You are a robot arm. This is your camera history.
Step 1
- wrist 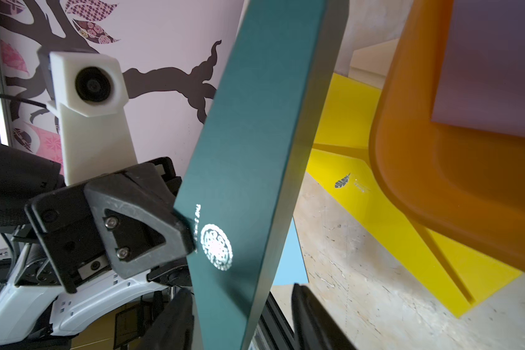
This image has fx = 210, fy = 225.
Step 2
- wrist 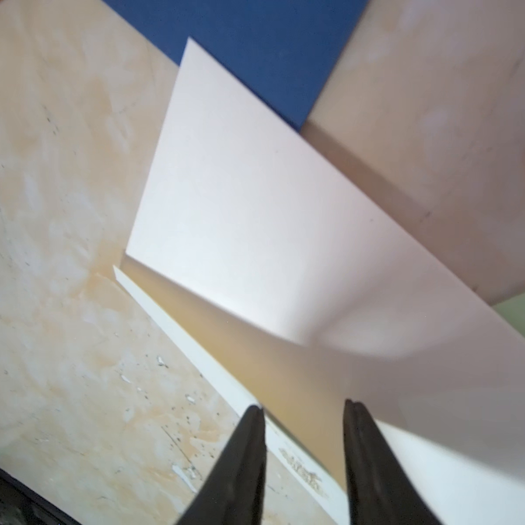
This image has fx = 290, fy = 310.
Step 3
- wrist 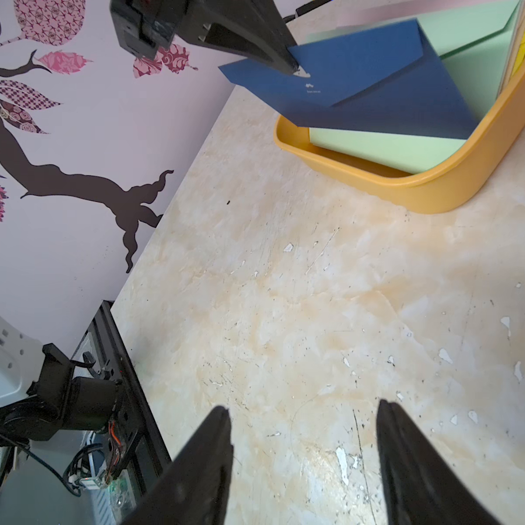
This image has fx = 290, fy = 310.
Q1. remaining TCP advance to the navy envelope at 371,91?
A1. 178mm

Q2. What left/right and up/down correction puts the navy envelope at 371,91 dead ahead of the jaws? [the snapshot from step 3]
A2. right by 47mm, up by 90mm

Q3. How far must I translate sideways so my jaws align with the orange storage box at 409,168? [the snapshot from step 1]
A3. right by 115mm

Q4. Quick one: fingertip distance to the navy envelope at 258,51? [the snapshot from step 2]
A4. 107mm

